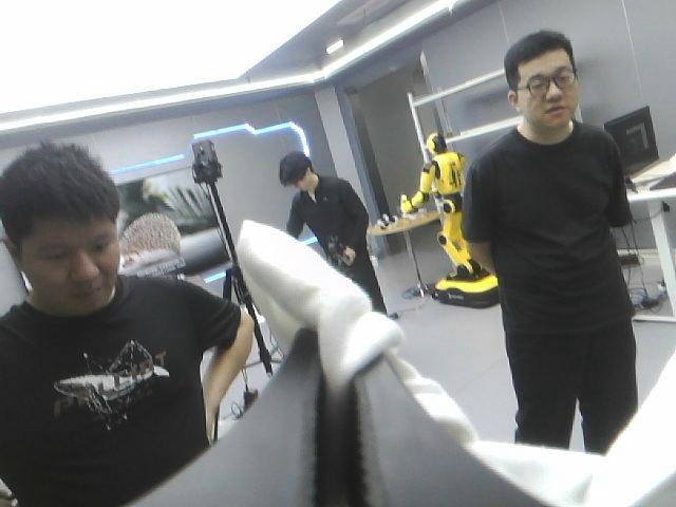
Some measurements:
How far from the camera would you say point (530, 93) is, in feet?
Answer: 4.0
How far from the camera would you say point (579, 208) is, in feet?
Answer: 4.3
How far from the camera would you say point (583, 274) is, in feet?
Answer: 4.4
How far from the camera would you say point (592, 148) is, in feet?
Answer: 4.2
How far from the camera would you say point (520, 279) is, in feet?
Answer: 4.5
